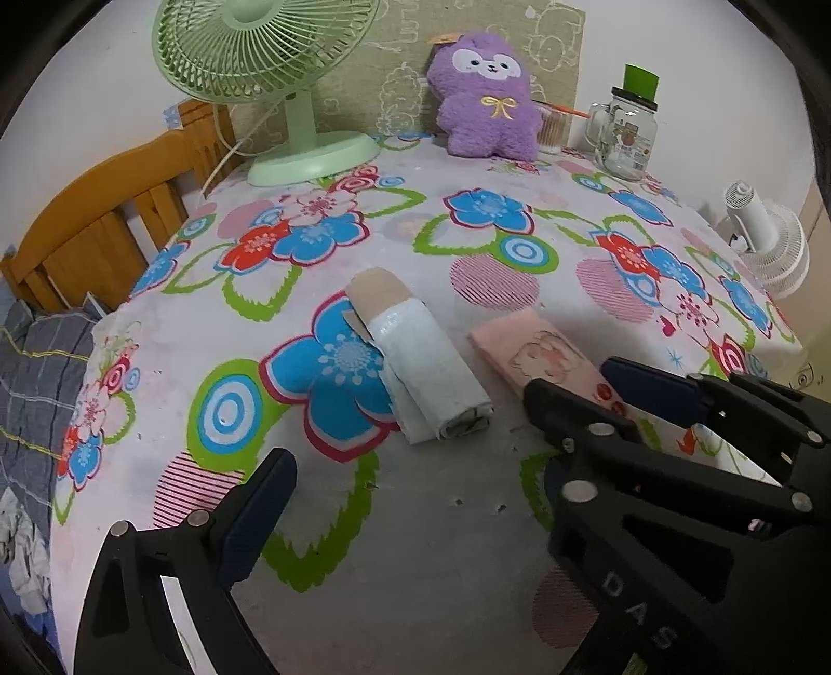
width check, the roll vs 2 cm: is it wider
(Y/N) Y
